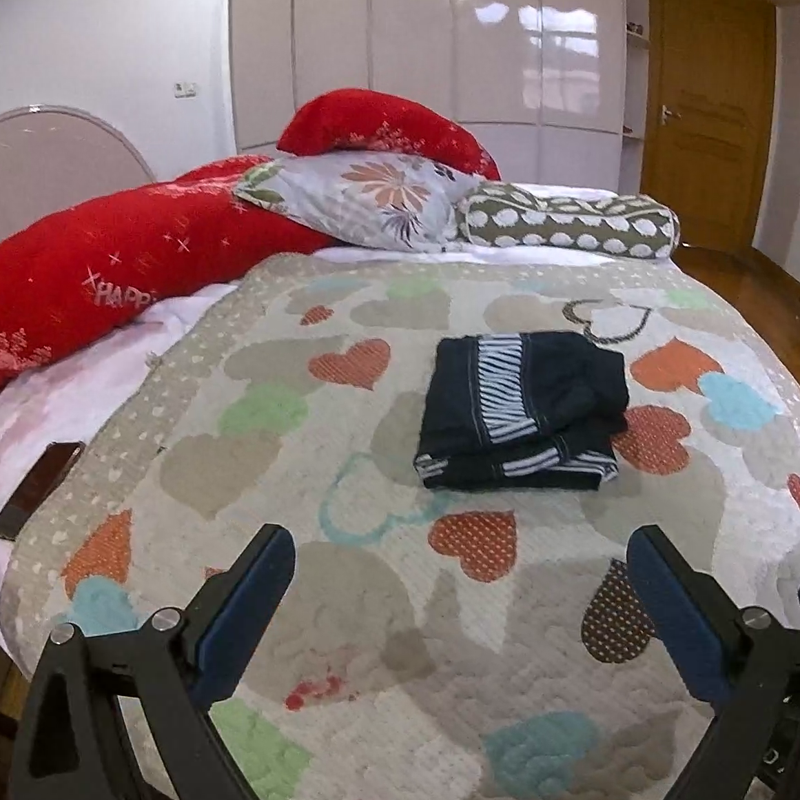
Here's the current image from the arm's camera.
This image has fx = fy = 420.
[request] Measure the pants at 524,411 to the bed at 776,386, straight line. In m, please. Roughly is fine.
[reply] 0.32 meters
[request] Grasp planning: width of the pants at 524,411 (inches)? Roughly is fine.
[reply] 6 inches
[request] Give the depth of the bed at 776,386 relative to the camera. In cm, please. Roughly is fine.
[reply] 38 centimeters
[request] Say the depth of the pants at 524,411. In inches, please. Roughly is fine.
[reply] 12 inches
